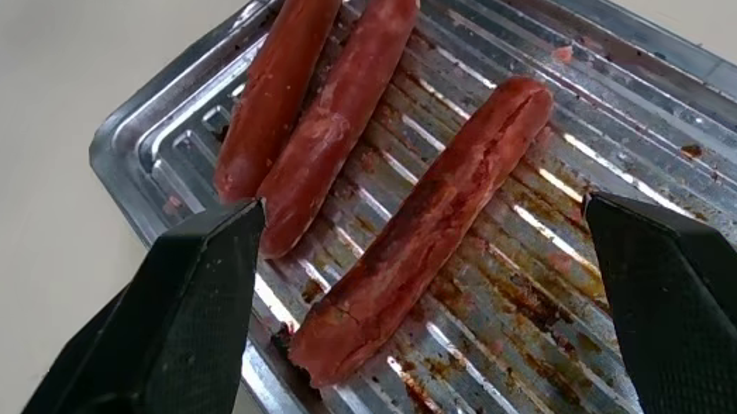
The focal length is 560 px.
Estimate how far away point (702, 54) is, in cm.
14.4
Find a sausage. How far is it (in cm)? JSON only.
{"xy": [424, 226], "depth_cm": 12.7}
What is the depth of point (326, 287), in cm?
14.0
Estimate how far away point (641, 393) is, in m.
0.08
